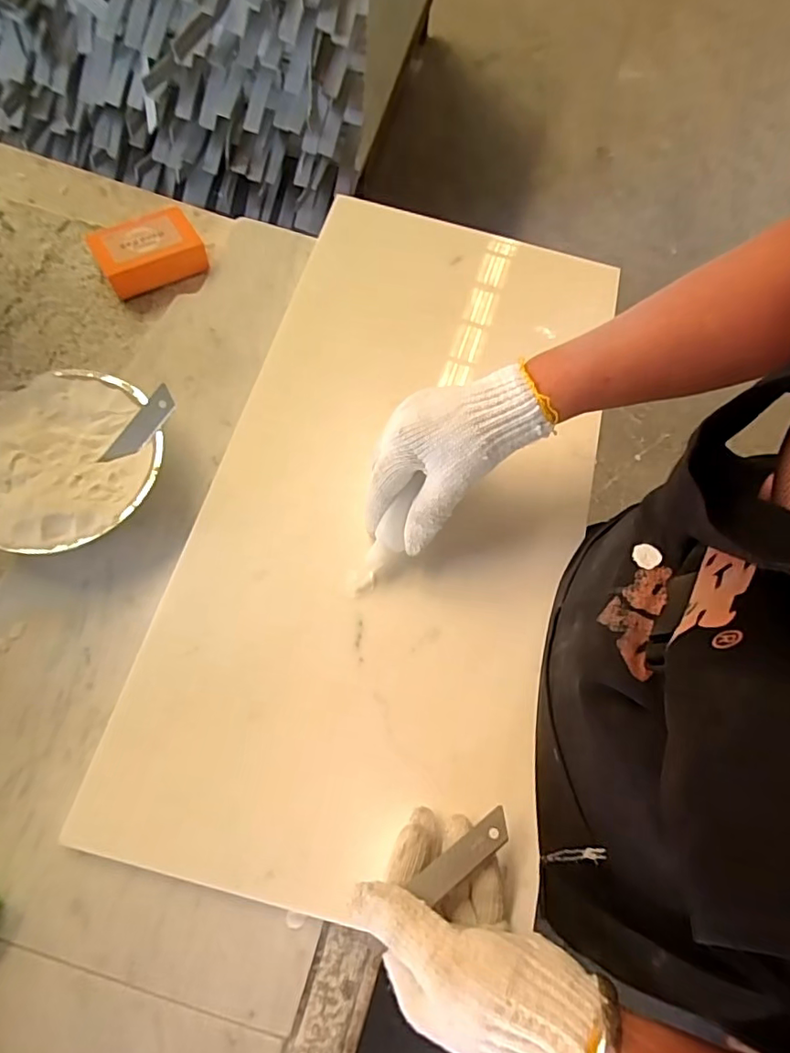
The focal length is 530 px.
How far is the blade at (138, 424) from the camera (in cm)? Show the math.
Opposite edges: (165, 384), (101, 462)
Physical size ~ 7.7 cm
Apparent size = sqrt((165 - 101)**2 + (462 - 384)**2) = 101 px
Distance = focal length * physical size / apparent size = 530 * 7.7 / 101 = 40.4 cm
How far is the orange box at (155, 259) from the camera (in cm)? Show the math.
Opposite edges: (99, 270), (200, 236)
Physical size ~ 10.1 cm
Apparent size = sqrt((200 - 99)**2 + (270 - 236)**2) = 107 px
Distance = focal length * physical size / apparent size = 530 * 10.1 / 107 = 50.0 cm
